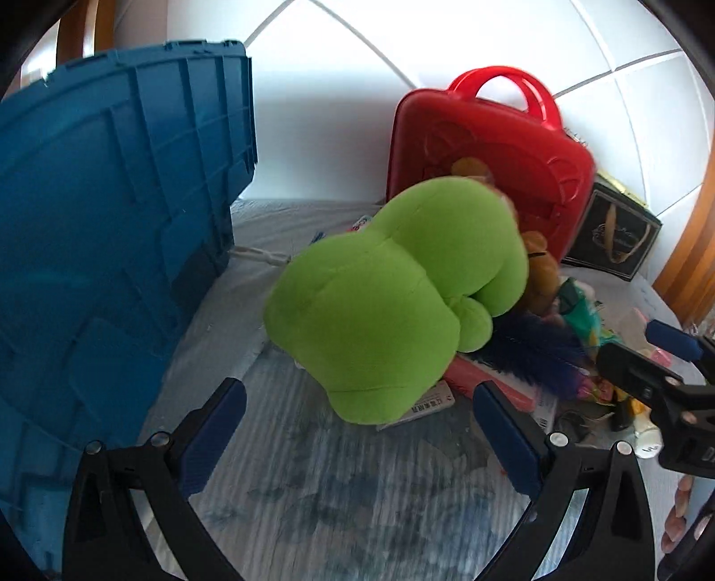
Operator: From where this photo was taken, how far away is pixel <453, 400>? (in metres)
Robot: 0.231 m.
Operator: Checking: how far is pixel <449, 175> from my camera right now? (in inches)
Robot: 11.9 in.
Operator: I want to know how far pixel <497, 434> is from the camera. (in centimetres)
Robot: 8.3 cm.
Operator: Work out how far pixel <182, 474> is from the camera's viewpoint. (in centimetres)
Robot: 5.5 cm.
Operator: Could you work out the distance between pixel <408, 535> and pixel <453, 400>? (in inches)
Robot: 5.1 in.
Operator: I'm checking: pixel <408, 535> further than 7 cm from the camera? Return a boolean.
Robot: True
